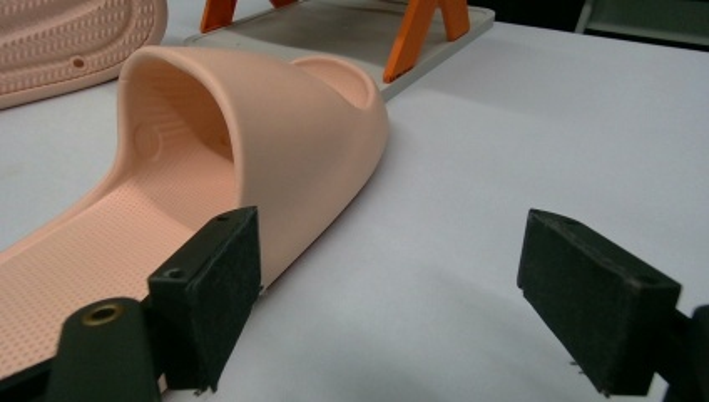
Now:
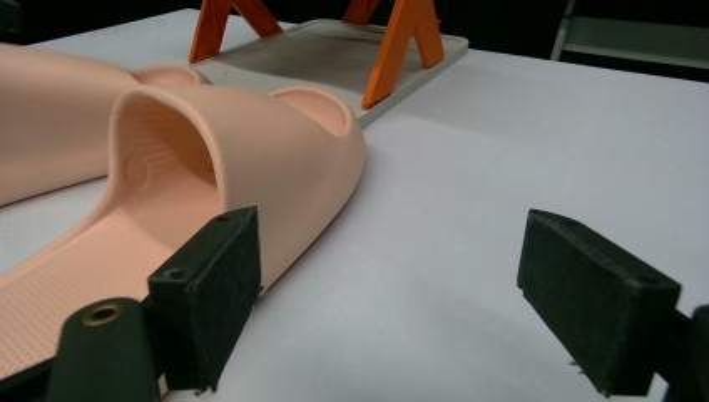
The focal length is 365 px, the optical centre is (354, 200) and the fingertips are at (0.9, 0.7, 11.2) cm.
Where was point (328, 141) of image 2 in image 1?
[351, 114]
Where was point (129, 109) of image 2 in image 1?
[139, 74]
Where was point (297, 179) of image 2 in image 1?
[318, 154]
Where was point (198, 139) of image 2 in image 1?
[213, 109]
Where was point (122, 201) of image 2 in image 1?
[132, 173]
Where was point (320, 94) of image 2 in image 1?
[341, 65]
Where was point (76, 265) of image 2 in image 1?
[83, 240]
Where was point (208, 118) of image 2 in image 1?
[225, 85]
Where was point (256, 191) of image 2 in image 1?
[275, 167]
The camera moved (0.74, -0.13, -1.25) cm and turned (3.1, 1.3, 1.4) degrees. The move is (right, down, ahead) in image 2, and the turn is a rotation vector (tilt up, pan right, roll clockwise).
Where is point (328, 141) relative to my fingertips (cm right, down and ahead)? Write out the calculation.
In image 1: (351, 114)
Lens distortion: small
With the camera's turn undone = (351, 114) rotated by (-3.1, -1.3, -1.4) degrees = (341, 135)
Shift in x = 341 - 328 = 13 px
Pixels from centre = 341 - 354 = -13 px
Depth = (focal length × move right - pixels from centre × move ahead) / shift = (365 × 0.74 - (-13) × (-1.25)) / 13 = (270.1 - 16.25) / 13 = 253.85 / 13 = 19.5 cm
Right of the camera = (x - centre x) × depth / focal length = (328 - 354) × 19.5 / 365 = -1.4 cm
Down from the camera = (y - centre y) × depth / focal length = (141 - 200) × 19.5 / 365 = -3.2 cm
From the fingertips = (right, down, depth) - fingertips = (-1.4, -3.2, 19.5) - (0.9, 0.7, 11.2) = (-2.3, -3.9, 8.3) cm
If I closed now, would that point be between the fingertips? no
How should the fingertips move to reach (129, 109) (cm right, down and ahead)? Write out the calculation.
In image 1: (139, 74)
Lens distortion: small
With the camera's turn undone = (139, 74) rotated by (-3.1, -1.3, -1.4) degrees = (129, 99)
Shift in y = 99 - 109 = -10 px
Pixels from centre = 99 - 200 = -101 px
Depth = (focal length × move down - pixels from centre × move ahead) / shift = (365 × (-0.13) - (-101) × (-1.25)) / (-10) = (-47.45 - 126.25) / (-10) = -173.7 / (-10) = 17.4 cm
Right of the camera = (x - centre x) × depth / focal length = (129 - 354) × 17.4 / 365 = -10.7 cm
Down from the camera = (y - centre y) × depth / focal length = (109 - 200) × 17.4 / 365 = -4.3 cm
From the fingertips = (right, down, depth) - fingertips = (-10.7, -4.3, 17.4) - (0.9, 0.7, 11.2) = (-11.6, -5.0, 6.2) cm
If I closed now, would that point be between the fingertips? no
